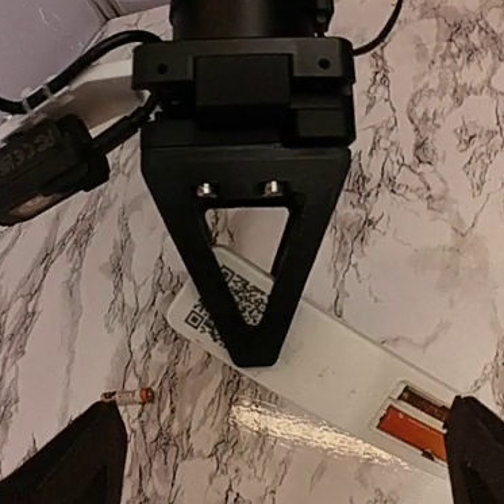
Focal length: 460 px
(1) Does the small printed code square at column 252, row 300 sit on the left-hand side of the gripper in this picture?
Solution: Yes
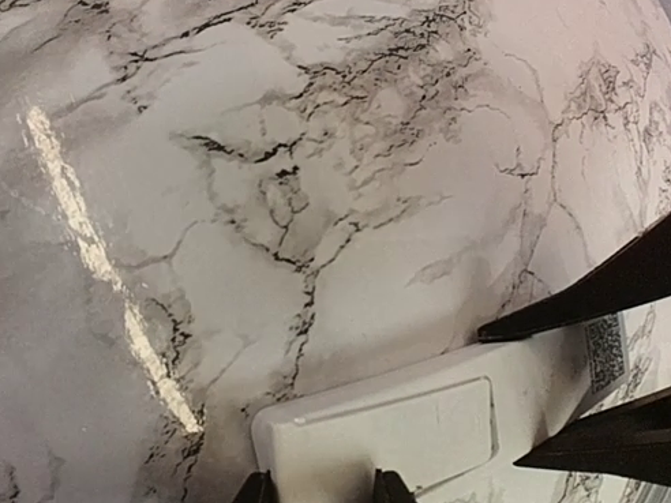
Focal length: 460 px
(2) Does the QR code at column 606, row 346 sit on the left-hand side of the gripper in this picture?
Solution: No
